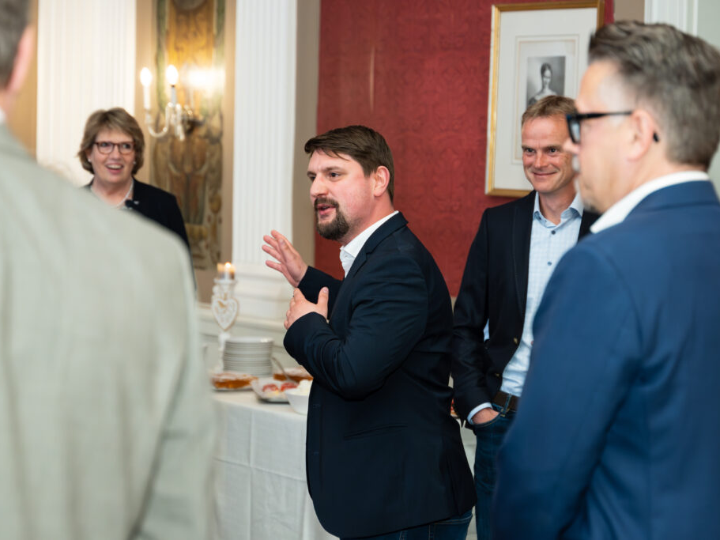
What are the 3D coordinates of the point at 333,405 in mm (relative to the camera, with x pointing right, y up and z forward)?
(-61, -317, 1895)

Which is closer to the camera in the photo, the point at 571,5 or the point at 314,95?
the point at 571,5

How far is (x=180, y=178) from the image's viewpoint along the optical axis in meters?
5.86

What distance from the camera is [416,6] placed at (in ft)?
15.1

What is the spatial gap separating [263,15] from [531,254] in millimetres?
3007

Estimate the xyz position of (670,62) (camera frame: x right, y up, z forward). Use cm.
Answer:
(43, 28, 110)

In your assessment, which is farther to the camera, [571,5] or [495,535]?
[571,5]

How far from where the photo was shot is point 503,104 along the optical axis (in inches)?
170

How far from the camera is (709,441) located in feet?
3.44

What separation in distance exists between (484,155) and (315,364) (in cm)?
287

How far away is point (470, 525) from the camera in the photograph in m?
2.78

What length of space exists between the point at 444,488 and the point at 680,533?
874 mm

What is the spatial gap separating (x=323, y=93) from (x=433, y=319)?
326 cm

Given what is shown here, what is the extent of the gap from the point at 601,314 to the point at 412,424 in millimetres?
904

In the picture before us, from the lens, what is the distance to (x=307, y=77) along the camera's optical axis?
494 centimetres

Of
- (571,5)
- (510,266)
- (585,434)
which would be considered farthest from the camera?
(571,5)

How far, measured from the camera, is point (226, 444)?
2.90 metres

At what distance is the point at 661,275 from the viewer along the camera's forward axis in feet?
3.42

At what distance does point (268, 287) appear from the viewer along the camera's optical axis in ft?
15.7

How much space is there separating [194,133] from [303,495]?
12.1 ft

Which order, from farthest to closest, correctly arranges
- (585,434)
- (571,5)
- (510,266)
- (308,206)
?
1. (308,206)
2. (571,5)
3. (510,266)
4. (585,434)

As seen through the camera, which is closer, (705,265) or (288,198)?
(705,265)

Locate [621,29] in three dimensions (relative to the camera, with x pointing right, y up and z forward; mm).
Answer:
(372, 341, 1139)
